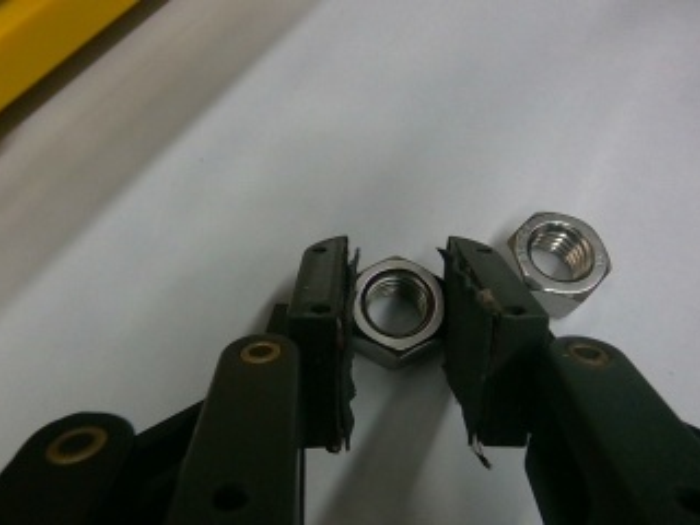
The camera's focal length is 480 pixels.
Operator: Give me the range from the camera to point [569, 180]. Round it.
Robot: 13 centimeters
Operator: Measure point [569, 180] to point [447, 55], straight line. Round it.
Robot: 6 centimeters
Operator: depth from camera for point [620, 375]
Round it.
Robot: 6 centimeters
Operator: What's the spatial distance between point [165, 167] and point [274, 418]? Round it.
Robot: 9 centimeters
